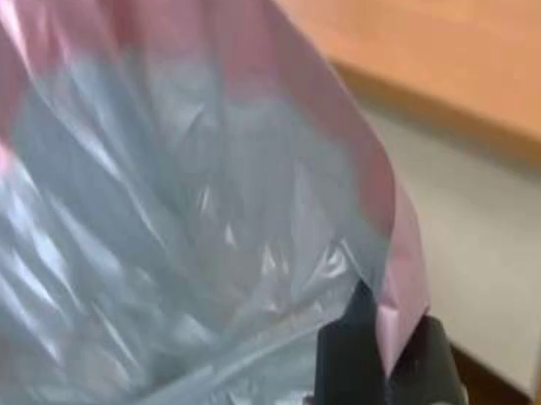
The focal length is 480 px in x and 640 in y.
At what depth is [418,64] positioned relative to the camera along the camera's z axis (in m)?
0.338

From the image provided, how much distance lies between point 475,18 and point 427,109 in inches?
4.61

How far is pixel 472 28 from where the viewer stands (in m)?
0.371

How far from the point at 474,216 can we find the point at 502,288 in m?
0.047

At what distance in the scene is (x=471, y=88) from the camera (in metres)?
0.305

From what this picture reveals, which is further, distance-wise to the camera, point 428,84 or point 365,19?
point 365,19

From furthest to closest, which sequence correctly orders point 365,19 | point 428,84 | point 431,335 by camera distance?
point 365,19, point 428,84, point 431,335

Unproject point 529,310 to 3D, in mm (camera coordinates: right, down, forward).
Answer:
(184, 57, 313)

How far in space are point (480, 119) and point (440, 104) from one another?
2.9 cm

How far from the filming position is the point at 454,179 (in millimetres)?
325

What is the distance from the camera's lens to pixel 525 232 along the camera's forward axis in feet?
0.961

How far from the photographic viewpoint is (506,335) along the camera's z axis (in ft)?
1.110

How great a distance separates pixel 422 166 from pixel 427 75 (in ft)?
0.165

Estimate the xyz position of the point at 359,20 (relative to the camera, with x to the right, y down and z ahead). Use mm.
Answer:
(77, -116, 410)

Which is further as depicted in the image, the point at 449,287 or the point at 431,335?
the point at 449,287

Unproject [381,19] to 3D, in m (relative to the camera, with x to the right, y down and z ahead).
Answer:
(0.095, -0.117, 0.408)

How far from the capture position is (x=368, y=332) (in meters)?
0.119

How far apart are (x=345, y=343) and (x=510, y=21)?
33.7cm

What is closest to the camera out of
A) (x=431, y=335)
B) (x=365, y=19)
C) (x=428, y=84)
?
(x=431, y=335)

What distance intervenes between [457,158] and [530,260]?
72mm

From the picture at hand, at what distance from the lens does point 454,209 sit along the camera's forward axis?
1.106ft

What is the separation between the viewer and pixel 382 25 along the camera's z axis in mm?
397

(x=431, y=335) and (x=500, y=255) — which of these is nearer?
(x=431, y=335)
